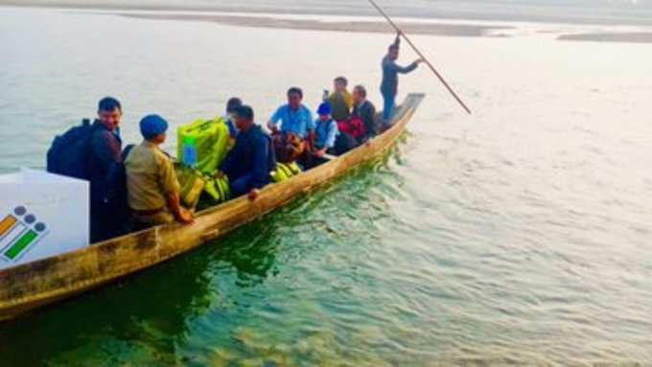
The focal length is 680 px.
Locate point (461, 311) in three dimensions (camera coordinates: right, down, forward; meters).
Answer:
(1.59, 1.50, 8.02)

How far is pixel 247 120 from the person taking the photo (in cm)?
943

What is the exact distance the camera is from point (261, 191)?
9.77 metres

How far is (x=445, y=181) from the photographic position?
1355cm

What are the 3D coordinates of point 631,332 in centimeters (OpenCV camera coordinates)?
(348, 170, 779)

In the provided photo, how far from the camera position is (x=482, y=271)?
9211 millimetres

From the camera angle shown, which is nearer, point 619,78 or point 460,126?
point 460,126

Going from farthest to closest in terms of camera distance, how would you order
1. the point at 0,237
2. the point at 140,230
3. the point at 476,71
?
1. the point at 476,71
2. the point at 140,230
3. the point at 0,237

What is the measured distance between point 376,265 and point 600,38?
50562mm

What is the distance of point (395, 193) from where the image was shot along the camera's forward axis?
12625 millimetres

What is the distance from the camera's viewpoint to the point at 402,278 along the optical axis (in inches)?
349

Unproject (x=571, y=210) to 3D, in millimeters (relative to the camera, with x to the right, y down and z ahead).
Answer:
(4323, 472, 12031)

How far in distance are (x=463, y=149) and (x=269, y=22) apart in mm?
36227

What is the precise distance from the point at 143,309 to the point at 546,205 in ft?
25.2

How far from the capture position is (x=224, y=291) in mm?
8141

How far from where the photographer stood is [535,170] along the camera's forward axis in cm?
1478

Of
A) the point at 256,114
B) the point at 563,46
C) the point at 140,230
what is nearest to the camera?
the point at 140,230

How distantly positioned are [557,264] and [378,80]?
1849cm

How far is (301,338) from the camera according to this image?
712 centimetres

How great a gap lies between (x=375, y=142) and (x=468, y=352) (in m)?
7.27

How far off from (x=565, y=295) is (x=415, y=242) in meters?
2.36

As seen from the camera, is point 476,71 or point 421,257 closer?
point 421,257
